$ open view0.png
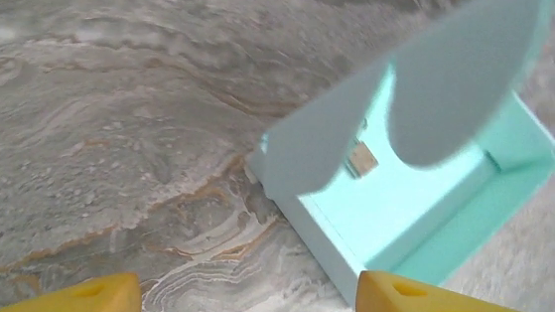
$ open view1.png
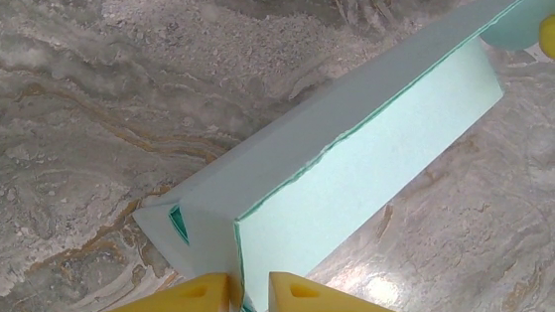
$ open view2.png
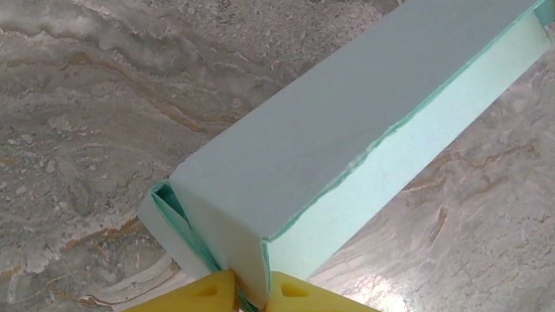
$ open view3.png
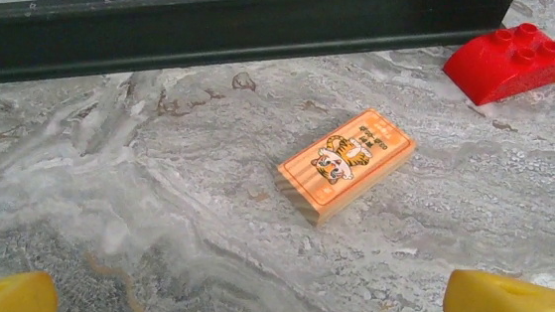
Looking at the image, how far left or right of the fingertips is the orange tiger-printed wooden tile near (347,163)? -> Right by 4 centimetres
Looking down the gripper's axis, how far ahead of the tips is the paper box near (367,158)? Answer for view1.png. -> Around 5 centimetres
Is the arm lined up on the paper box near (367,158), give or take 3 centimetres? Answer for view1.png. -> No
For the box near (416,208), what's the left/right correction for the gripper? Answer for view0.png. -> Right by 11 centimetres
